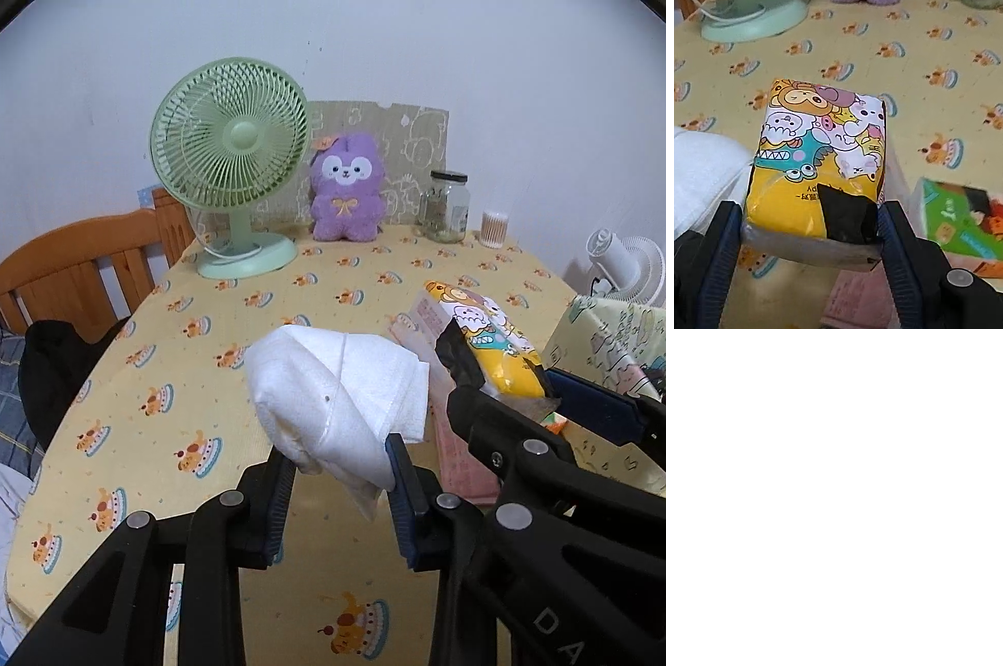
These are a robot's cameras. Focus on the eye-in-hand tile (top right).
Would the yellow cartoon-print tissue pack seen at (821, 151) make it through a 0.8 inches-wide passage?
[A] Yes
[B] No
[B] No
